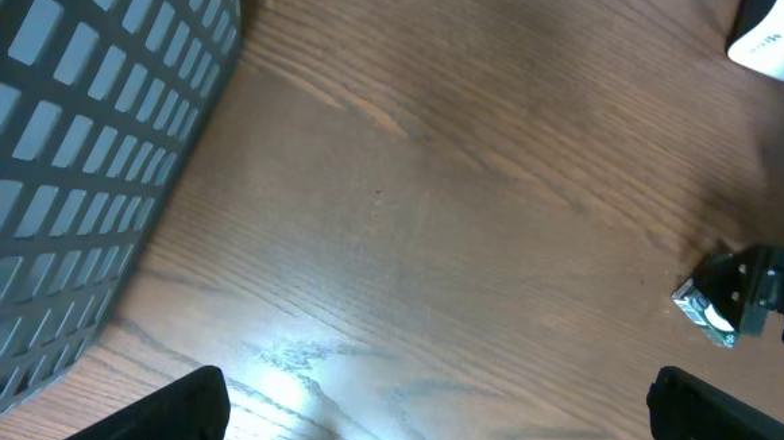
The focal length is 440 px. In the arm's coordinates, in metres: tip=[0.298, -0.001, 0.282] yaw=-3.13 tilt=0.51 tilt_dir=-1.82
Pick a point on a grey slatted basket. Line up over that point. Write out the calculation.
Grey slatted basket: at (118, 61)
Where the gripper would land: (386, 288)
Gap right in the picture ≈ -0.138 m
Gap up in the picture ≈ 0.122 m
Picture right, in the arm's axes = (cos(yaw), sin(yaw)) = (cos(-3.13), sin(-3.13)) = (-1.000, -0.012)
Picture up, in the arm's axes = (-sin(yaw), cos(yaw)) = (0.012, -1.000)
Move = gap right × picture right + gap up × picture up = -0.138 × (-1.000, -0.012) + 0.122 × (0.012, -1.000) = (0.139, -0.120) m
Goal = tip + move = (0.298, -0.001) + (0.139, -0.120) = (0.437, -0.121) m
Distance to move = √(0.139² + (-0.120)²) = 0.184 m
Lined up to begin with (within 0.02 m)? 0.184 ≥ 0.02, so no
